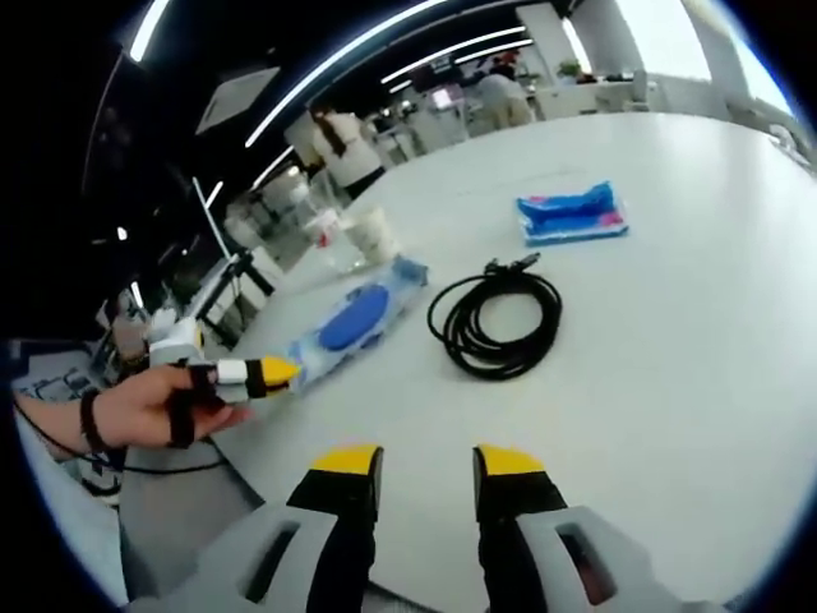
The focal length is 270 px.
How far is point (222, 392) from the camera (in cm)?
21.3
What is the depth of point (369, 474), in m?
0.07
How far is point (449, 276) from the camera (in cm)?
31.1
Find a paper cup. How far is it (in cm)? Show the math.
Pixel: (367, 230)
Endpoints: (353, 245), (389, 228)
Apparent size = √((389 - 353)² + (245 - 228)²) = 40 px
Physical size ≈ 6.0 cm
Depth = focal length · physical size / apparent size = 270 · 6.0 / 40 = 40.5 cm
